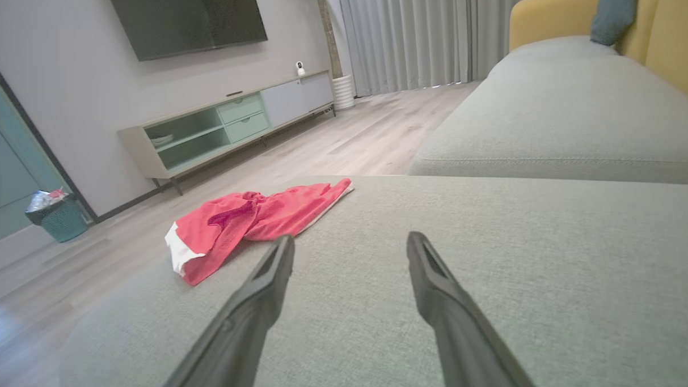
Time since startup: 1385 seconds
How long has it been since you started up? 1385 seconds
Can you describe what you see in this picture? A living room is seen from over a grey upholstered surface with a crumpled piece of clothing on it, with a sofa, a low cabinet, a wall-mounted TV and curtains beyond.
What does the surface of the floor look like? It has a pale wood-grain look in long planks.
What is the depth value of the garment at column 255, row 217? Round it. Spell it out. thirty-seven centimetres
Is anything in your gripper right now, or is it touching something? Nothing, it's empty.
